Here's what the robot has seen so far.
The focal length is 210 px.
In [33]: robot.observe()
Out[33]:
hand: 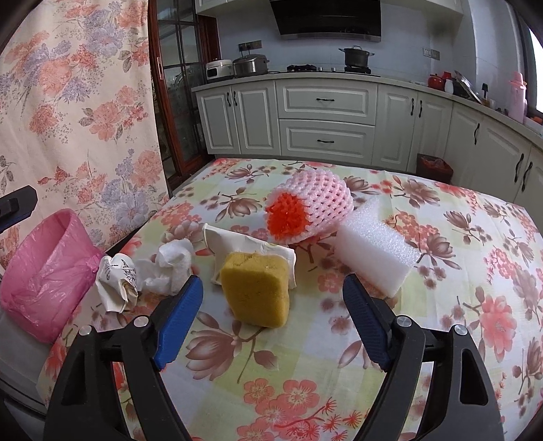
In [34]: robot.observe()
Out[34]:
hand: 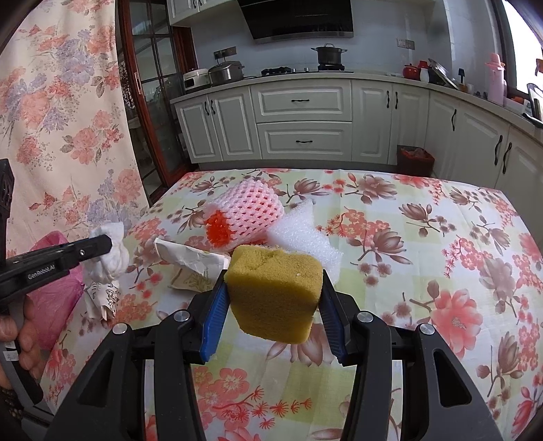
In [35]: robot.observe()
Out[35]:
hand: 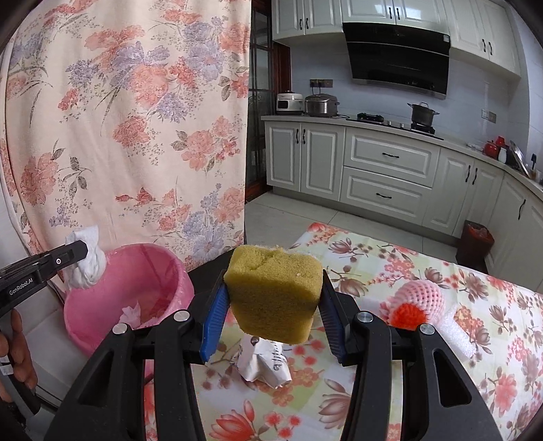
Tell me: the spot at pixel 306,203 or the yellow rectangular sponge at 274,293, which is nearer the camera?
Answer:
yellow rectangular sponge at 274,293
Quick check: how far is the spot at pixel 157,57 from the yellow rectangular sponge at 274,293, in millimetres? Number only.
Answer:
549
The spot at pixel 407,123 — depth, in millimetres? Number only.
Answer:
1472
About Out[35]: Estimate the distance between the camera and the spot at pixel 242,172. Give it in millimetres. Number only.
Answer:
698
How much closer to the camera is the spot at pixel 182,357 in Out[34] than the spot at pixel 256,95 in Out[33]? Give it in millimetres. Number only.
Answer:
1424
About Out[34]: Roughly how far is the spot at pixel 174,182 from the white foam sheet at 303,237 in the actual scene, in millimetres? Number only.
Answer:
2068
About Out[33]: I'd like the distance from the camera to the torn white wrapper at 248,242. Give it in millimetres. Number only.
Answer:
190
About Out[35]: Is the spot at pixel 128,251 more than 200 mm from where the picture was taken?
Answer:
yes
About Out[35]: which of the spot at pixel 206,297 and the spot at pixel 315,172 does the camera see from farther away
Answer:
spot at pixel 315,172
